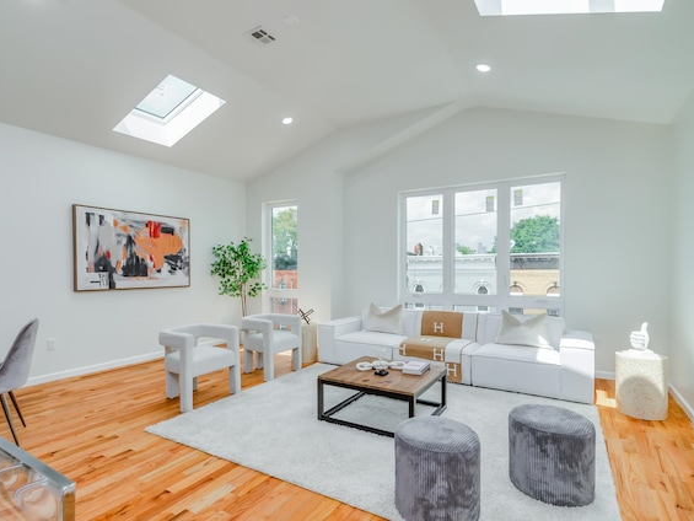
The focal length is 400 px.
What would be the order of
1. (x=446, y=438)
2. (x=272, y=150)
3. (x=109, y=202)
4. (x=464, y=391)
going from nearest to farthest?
(x=446, y=438) < (x=464, y=391) < (x=109, y=202) < (x=272, y=150)

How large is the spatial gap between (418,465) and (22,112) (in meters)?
4.69

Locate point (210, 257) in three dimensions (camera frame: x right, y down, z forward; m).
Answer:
(-2.13, -0.05, 6.20)

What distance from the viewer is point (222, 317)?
644cm

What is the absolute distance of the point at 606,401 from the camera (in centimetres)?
384

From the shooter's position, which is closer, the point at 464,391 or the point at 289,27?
the point at 289,27

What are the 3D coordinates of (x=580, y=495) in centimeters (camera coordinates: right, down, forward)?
(123, 124, 219)

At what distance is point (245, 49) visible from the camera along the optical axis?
3.77 metres

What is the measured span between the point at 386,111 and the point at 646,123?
278cm

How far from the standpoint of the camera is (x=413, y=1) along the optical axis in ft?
9.98

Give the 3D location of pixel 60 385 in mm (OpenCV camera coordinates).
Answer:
(-3057, 1330, 4183)

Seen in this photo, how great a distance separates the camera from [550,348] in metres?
4.23

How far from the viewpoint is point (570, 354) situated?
3.80 meters

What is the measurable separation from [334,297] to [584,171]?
3.50 meters

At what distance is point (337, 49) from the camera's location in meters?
3.80

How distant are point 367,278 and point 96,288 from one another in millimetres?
3539

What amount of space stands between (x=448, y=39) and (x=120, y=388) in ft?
15.1

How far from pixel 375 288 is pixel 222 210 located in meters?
2.74

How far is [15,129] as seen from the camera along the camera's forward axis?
400 cm

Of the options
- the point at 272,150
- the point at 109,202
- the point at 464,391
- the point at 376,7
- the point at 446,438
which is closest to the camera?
the point at 446,438

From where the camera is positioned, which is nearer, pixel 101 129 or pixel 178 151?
pixel 101 129

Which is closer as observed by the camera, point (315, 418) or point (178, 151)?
point (315, 418)

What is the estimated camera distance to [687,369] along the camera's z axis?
3.60 m
